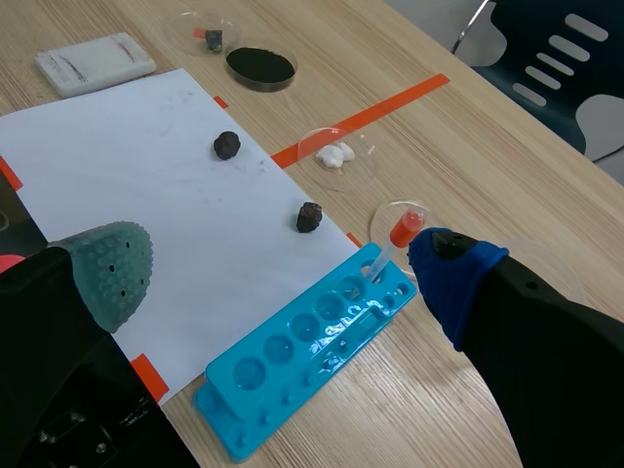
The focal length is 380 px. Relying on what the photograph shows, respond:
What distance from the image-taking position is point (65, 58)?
391 millimetres

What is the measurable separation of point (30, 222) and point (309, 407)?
0.905ft

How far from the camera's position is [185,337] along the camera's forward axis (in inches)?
11.46

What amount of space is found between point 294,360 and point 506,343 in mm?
164

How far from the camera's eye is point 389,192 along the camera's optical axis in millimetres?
420

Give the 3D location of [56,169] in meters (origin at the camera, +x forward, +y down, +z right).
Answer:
(0.338, -0.056, -0.235)

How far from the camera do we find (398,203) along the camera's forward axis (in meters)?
0.41

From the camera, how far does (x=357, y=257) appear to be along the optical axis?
0.28 metres

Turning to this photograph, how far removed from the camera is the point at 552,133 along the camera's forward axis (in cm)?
55.6

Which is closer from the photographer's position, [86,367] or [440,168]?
[86,367]

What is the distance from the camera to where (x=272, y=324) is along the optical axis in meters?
0.24

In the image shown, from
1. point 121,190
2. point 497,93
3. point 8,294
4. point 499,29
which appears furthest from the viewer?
point 499,29

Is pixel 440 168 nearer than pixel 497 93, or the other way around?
pixel 440 168

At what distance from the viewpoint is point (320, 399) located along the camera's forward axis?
29.1cm

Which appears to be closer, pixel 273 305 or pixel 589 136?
pixel 273 305

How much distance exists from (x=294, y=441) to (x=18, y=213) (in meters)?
0.29

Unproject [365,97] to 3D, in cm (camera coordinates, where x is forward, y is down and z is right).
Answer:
(49.5, -17.5, 6.1)

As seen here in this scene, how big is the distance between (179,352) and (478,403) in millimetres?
247

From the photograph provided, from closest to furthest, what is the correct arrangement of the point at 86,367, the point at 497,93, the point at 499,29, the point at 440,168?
the point at 86,367, the point at 440,168, the point at 497,93, the point at 499,29

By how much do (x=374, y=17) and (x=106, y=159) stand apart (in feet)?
1.55

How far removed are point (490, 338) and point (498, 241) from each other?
0.37m

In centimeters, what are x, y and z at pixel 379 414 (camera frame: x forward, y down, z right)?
(29.5, 14.3, 4.8)

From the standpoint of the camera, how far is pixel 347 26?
1.878 ft
